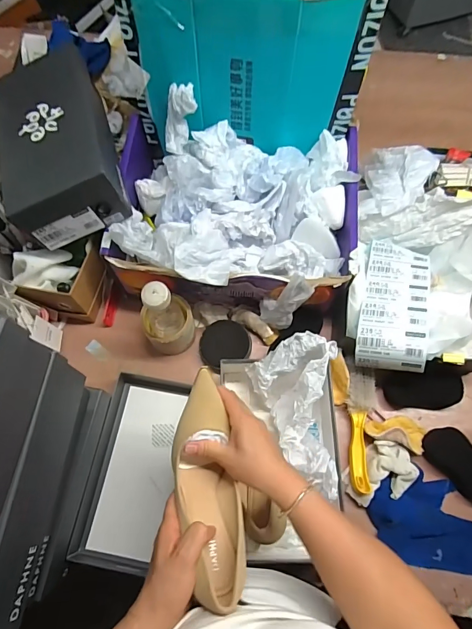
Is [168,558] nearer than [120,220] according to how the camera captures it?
Yes

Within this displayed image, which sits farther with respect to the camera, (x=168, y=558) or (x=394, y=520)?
(x=394, y=520)

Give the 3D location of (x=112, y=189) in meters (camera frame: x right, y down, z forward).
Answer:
(-0.180, -0.176, 0.567)

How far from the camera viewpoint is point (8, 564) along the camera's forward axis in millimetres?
333

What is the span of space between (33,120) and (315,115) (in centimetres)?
44.7

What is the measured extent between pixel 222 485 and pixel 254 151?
578 millimetres

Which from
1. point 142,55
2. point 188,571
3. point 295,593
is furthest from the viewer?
point 142,55

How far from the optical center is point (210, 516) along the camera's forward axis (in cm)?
38.9

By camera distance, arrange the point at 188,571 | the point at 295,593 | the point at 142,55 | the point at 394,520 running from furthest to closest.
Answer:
the point at 142,55
the point at 394,520
the point at 295,593
the point at 188,571

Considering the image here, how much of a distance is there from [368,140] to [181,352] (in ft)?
2.27

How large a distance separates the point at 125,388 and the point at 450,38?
2.25 m

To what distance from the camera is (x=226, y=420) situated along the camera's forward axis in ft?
1.43

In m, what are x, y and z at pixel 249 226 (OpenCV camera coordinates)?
(0.022, -0.139, 0.640)

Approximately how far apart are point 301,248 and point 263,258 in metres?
0.06

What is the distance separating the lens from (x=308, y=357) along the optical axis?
0.58 meters

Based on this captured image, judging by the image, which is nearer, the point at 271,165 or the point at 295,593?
the point at 295,593

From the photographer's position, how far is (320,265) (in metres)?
0.63

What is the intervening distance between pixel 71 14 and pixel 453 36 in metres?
1.91

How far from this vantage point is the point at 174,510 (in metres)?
0.39

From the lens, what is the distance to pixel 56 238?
23.96 inches

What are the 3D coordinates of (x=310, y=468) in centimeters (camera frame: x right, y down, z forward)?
(11.2, 23.3, 53.8)

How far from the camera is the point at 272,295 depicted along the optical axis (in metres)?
0.65

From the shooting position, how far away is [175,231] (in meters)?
0.64
